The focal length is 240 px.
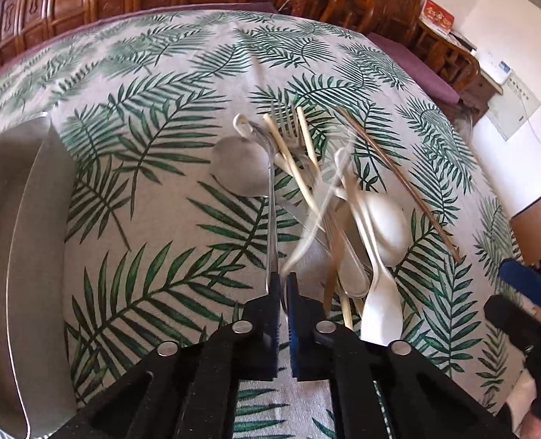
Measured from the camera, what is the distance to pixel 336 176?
0.180 metres

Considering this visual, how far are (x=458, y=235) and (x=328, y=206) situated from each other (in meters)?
0.163

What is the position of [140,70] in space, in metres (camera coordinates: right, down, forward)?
(-0.160, -0.180, 0.220)

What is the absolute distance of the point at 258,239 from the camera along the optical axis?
0.154m

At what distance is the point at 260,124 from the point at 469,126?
172.2 cm

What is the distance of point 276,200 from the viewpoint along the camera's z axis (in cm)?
17.0

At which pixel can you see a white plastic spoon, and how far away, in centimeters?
[385, 233], 15.4 centimeters

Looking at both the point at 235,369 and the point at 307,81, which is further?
the point at 307,81

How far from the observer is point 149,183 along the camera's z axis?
156 millimetres

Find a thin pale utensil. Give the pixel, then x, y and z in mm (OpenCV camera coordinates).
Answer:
(319, 223), at (32, 3, 158)

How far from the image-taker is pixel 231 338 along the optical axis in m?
0.073

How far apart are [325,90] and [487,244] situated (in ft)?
0.916

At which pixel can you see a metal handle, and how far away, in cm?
(271,235), 15.6 cm

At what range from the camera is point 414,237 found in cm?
18.2

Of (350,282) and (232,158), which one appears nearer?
(350,282)

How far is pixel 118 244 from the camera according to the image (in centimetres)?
13.2

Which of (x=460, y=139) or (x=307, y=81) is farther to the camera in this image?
(x=460, y=139)

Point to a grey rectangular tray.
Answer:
(29,251)

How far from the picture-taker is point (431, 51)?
0.838m

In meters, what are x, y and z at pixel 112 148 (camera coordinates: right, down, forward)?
(-0.133, -0.059, 0.164)

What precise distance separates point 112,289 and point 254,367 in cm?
10.6

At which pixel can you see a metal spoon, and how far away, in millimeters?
(240, 167), 175 millimeters
